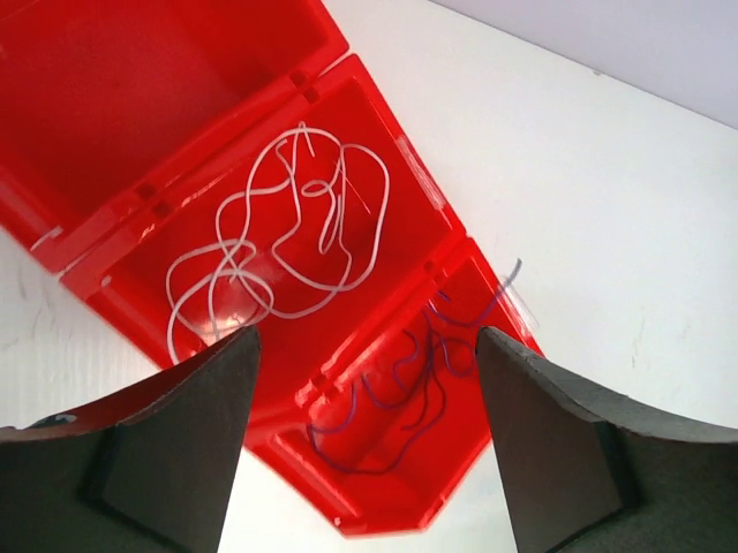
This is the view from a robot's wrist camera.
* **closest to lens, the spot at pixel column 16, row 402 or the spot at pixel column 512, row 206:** The spot at pixel column 16, row 402.
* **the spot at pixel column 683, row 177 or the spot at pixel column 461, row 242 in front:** The spot at pixel column 461, row 242.
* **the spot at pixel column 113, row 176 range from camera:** 24.9cm.
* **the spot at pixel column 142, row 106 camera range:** 25.2cm.
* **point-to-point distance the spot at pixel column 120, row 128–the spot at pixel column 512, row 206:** 29.8cm.
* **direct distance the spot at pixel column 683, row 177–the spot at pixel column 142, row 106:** 54.5cm.
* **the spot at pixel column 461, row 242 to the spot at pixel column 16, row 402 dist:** 26.0cm.
